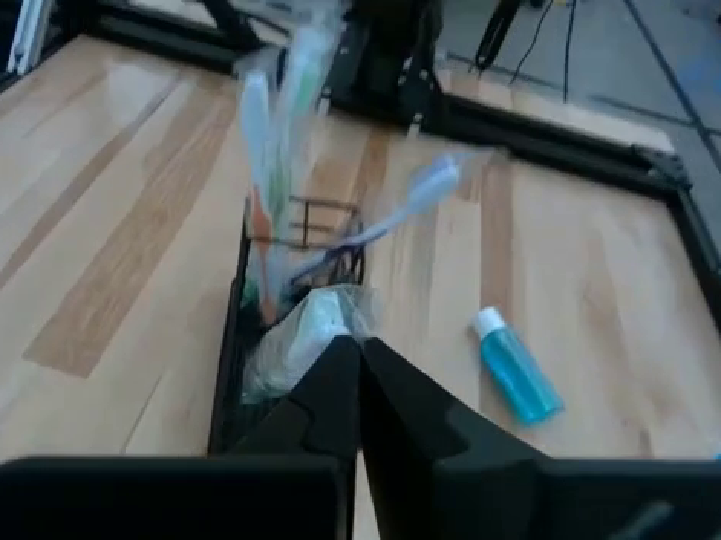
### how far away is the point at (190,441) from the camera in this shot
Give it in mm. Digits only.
298

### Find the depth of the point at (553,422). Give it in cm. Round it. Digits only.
38

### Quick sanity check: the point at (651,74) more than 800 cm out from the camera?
No

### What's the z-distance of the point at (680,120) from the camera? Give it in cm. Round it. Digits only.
306

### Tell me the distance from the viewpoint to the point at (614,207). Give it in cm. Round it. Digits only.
59

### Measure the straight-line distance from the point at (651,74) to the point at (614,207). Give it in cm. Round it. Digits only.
348

